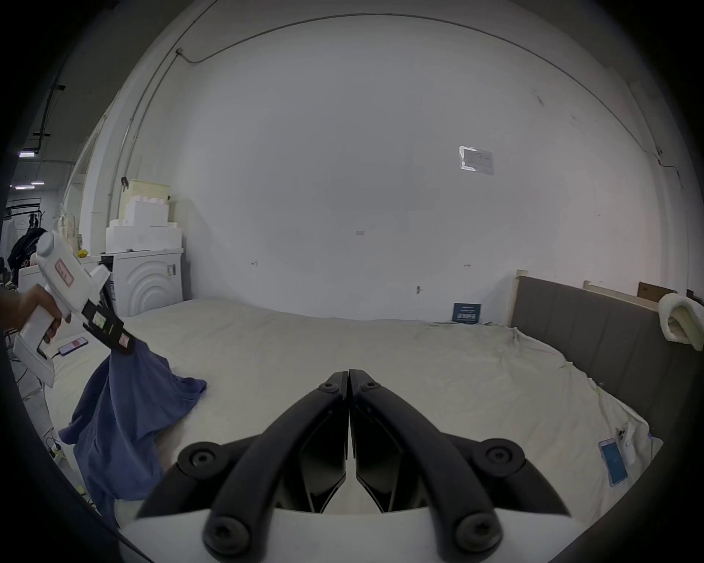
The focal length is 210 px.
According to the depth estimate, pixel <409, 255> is 108.1 cm from the camera.
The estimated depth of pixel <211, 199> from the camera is 118.8 cm.
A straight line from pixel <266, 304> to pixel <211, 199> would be 86.0 cm long.
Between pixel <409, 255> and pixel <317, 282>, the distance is 52.9 cm.
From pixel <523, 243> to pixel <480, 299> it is 45.6 cm.
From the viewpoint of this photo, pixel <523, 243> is 97.5 cm away.
